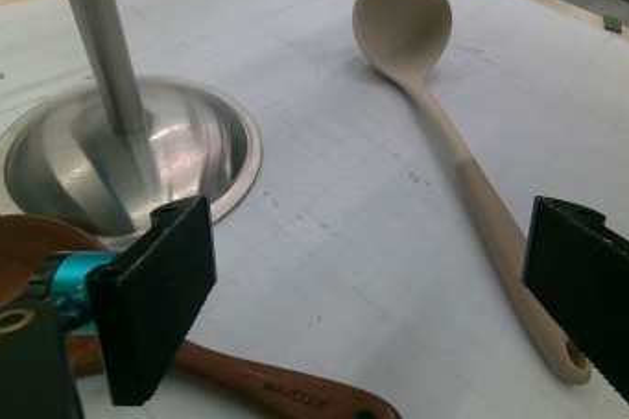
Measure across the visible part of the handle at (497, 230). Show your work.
Real span ≈ 1.8 cm
Endpoints: (485, 237), (515, 222)
Span in pixels = √((515 − 485)² + (237 − 222)²) = 34 px
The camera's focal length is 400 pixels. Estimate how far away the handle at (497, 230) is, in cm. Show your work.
Depth = focal length × real span ÷ span in pixels = 400 × 1.8 ÷ 34 = 21.2 cm
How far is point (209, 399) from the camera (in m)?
0.159
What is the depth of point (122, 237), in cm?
19.6
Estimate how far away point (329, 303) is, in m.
0.194
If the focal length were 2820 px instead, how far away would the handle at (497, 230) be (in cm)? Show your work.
Depth = focal length × real span ÷ span in pixels = 2820 × 1.8 ÷ 34 = 149.3 cm
